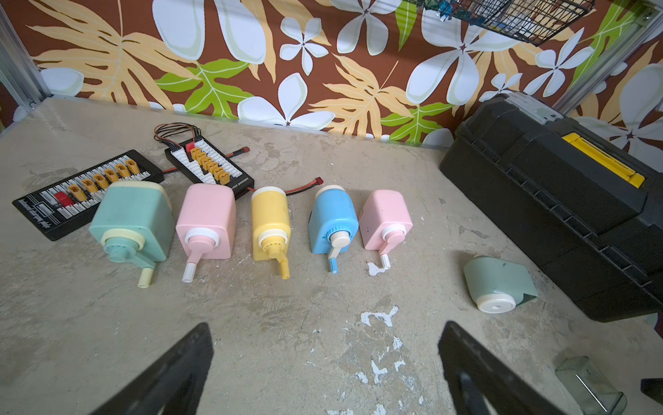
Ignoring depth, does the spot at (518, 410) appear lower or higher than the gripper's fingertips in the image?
lower
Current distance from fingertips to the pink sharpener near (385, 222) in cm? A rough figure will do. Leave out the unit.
25
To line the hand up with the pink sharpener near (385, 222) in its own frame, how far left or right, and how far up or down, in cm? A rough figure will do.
8 right / 8 down
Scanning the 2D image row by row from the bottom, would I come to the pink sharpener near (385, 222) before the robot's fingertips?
no
